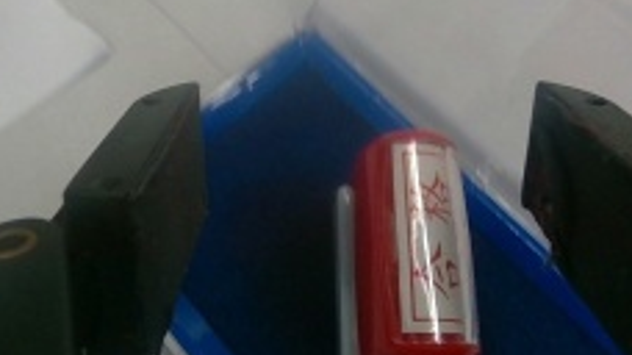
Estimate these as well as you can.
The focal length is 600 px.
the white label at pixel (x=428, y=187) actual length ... 4 centimetres.
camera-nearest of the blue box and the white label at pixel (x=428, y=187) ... The white label.
